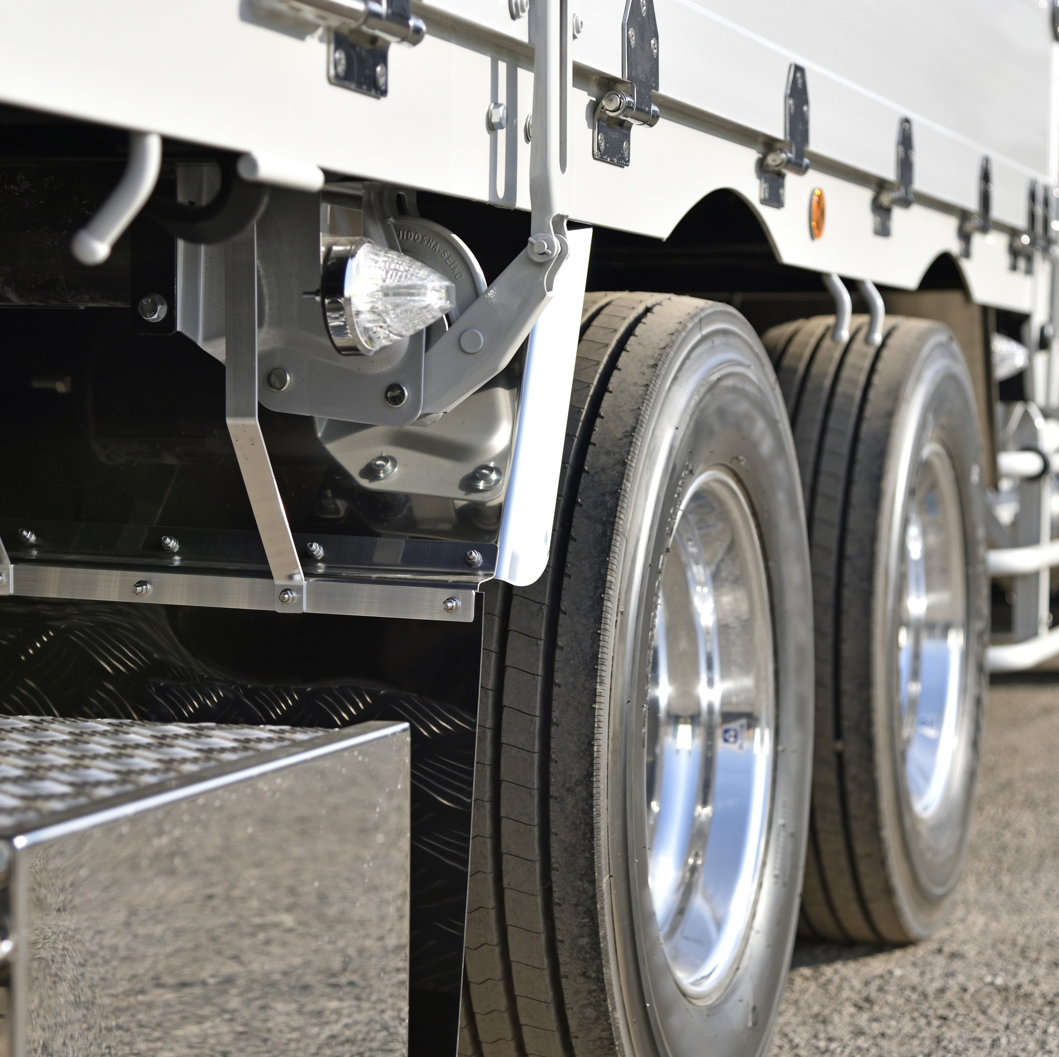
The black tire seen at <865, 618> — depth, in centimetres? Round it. 302 cm
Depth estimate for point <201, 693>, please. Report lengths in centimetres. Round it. 222 cm
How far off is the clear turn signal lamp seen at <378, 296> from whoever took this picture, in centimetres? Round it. 208 cm
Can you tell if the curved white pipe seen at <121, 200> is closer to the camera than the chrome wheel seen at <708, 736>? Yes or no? Yes
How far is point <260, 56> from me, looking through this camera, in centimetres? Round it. 188 cm
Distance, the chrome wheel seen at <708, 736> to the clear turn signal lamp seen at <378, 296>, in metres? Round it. 0.92 m
